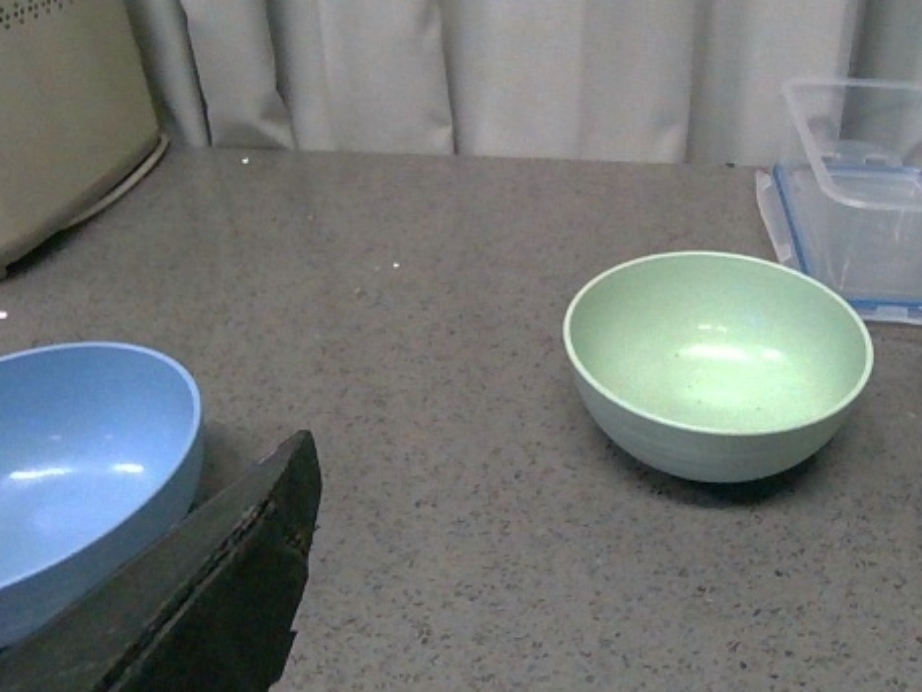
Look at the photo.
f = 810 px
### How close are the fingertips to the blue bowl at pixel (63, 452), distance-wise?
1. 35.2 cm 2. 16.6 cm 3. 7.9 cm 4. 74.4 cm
1

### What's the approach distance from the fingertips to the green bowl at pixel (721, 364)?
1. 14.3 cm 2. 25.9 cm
2

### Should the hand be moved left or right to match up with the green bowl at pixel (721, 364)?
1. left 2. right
2

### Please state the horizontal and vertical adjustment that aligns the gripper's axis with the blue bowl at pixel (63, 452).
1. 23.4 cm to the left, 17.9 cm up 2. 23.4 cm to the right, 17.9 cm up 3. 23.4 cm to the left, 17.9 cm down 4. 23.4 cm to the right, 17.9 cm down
3

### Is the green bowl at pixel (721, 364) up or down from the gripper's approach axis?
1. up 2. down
2

